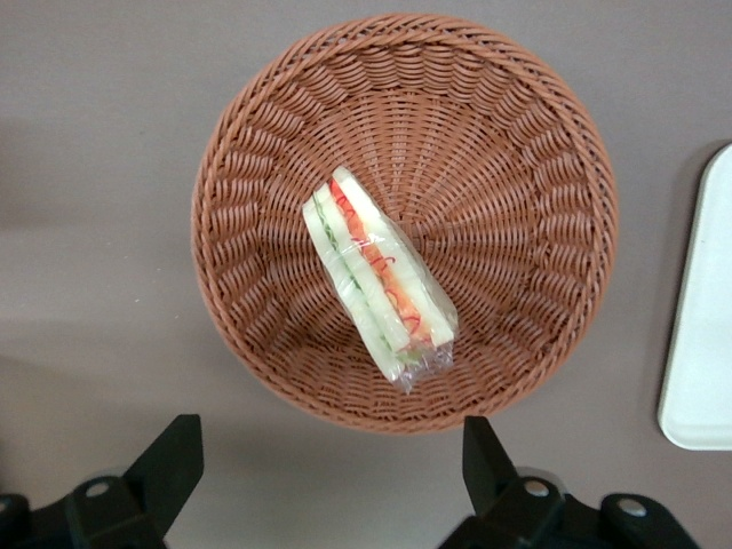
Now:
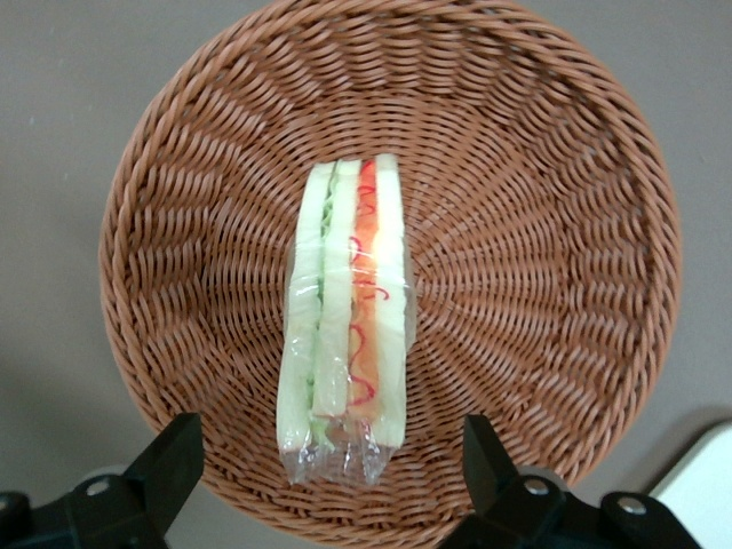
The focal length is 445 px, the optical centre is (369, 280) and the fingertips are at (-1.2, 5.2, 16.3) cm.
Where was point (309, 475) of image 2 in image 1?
[412, 384]
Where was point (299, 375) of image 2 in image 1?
[374, 337]
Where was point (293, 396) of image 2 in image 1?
[378, 350]
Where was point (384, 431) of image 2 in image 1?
[439, 336]
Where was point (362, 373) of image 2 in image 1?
[407, 313]
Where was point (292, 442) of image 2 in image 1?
[394, 374]
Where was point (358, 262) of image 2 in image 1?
[365, 251]
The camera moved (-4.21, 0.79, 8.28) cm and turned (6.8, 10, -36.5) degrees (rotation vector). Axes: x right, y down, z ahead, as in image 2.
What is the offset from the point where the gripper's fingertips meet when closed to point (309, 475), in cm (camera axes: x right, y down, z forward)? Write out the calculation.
In image 1: (412, 384)
Lens distortion: small
Without the rotation = (412, 384) rotated by (-6.8, -10, 36.5) degrees = (249, 421)
Disparity in x = 249 − 309 = -60 px
Pixels from centre = 249 − 369 = -120 px
Depth = (focal length × move right − pixels from centre × move ahead) / disparity = (445 × (-4.21) − (-120) × 8.28) / (-60) = (-1873.45 − (-993.6)) / (-60) = -879.85 / (-60) = 14.7 cm
Right of the camera = (x − centre x) × depth / focal length = (309 − 369) × 14.7 / 445 = -2.0 cm
Down from the camera = (y − centre y) × depth / focal length = (475 − 280) × 14.7 / 445 = 6.4 cm
Offset = (right, down, depth) − fingertips = (-2.0, 6.4, 14.7) − (-1.2, 5.2, 16.3) = (-0.8, 1.2, -1.6) cm
Would the fingertips close on that exact spot? yes
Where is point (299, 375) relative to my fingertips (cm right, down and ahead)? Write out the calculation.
In image 1: (374, 337)
Lens distortion: small
Without the rotation = (374, 337) rotated by (-6.8, -10, 36.5) degrees = (247, 357)
Disparity in x = 247 − 299 = -52 px
Pixels from centre = 247 − 369 = -122 px
Depth = (focal length × move right − pixels from centre × move ahead) / disparity = (445 × (-4.21) − (-122) × 8.28) / (-52) = (-1873.45 − (-1010.16)) / (-52) = -863.29 / (-52) = 16.6 cm
Right of the camera = (x − centre x) × depth / focal length = (299 − 369) × 16.6 / 445 = -2.6 cm
Down from the camera = (y − centre y) × depth / focal length = (375 − 280) × 16.6 / 445 = 3.5 cm
Offset = (right, down, depth) − fingertips = (-2.6, 3.5, 16.6) − (-1.2, 5.2, 16.3) = (-1.4, -1.7, 0.3) cm
Would the fingertips close on that exact spot? maybe
